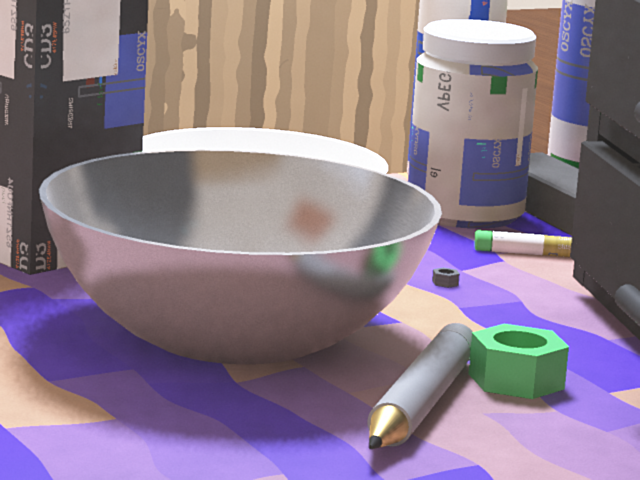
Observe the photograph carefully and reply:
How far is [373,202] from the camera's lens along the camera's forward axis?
3.291ft

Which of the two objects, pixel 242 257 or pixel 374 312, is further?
pixel 374 312

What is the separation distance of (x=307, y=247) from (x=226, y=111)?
0.595 meters

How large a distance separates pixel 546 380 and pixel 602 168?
0.486 feet

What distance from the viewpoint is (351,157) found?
118.1cm

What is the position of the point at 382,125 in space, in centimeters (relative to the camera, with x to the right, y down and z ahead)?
(5.1, -9.4, 167.5)

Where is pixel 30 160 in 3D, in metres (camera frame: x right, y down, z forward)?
(-0.144, -0.040, 1.016)

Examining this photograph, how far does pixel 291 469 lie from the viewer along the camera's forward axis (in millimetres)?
807

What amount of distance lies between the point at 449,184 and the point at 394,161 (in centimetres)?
53.2

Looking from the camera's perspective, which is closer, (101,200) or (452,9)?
(101,200)

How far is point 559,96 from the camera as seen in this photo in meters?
1.277

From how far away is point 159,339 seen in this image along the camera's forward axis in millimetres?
907

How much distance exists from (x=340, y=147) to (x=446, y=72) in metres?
0.084

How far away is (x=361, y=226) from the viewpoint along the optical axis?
3.295 ft

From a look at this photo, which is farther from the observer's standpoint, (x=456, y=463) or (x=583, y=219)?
(x=583, y=219)

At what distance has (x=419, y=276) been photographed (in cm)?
107.2

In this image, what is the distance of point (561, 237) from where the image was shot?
1.122 m

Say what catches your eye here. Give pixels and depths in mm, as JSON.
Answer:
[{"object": "nut", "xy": [445, 277], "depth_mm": 1054}]
